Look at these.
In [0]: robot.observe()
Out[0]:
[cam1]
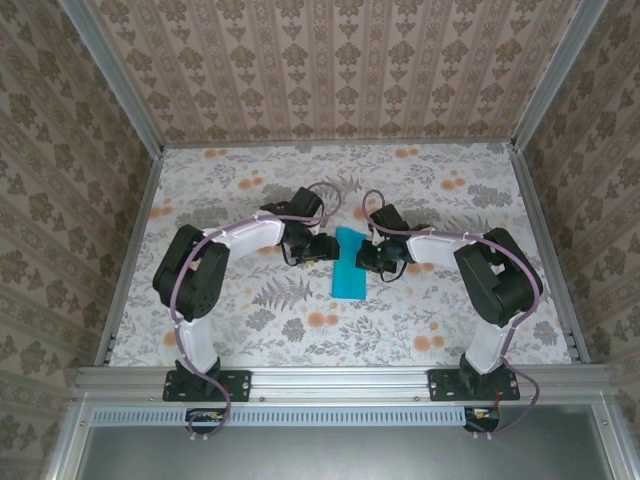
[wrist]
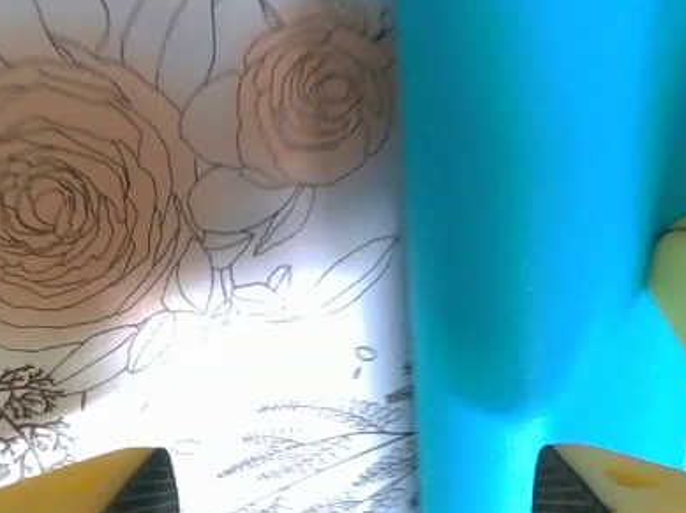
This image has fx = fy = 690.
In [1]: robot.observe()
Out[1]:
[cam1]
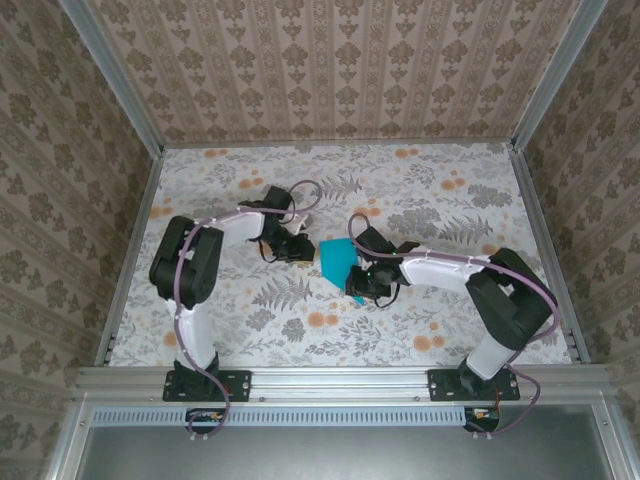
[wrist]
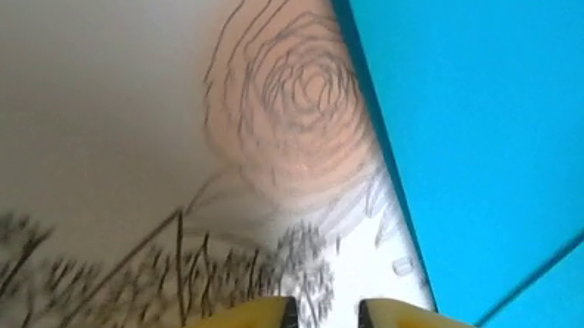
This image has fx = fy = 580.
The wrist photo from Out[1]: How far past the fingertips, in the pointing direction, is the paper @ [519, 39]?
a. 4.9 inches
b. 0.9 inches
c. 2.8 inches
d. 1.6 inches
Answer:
d
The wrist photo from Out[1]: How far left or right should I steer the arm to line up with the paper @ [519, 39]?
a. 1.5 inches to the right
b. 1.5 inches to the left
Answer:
a
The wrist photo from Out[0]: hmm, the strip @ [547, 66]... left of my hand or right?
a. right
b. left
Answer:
a
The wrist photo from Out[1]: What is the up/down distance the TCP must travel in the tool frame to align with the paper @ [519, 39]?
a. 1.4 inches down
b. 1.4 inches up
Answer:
b
